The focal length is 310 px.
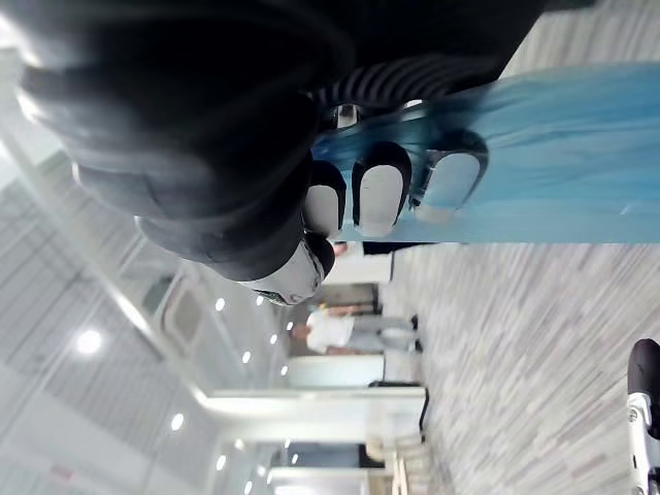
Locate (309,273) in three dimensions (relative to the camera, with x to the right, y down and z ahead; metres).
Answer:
(-0.004, 0.005, 0.110)

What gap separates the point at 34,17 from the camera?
0.037 meters

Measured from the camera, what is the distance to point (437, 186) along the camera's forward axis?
4.37 inches

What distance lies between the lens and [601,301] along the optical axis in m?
1.010

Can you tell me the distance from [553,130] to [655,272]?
1.106 m

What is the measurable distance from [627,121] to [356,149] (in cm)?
8.0

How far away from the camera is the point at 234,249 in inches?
2.82

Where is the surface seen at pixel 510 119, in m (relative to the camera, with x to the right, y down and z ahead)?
(0.057, -0.042, 0.093)

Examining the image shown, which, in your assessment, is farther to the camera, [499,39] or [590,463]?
[590,463]

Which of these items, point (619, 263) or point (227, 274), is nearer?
point (227, 274)

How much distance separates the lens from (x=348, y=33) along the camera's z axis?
54 millimetres

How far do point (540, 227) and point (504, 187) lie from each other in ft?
0.101

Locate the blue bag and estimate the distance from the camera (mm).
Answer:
(547, 165), 101 mm

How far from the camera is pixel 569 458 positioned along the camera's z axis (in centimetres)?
120.5

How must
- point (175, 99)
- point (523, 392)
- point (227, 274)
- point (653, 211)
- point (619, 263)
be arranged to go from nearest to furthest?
1. point (175, 99)
2. point (227, 274)
3. point (653, 211)
4. point (619, 263)
5. point (523, 392)

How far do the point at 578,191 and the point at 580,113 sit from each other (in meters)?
0.027

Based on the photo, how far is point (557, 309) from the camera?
1.236m

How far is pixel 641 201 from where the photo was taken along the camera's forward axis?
0.105 m
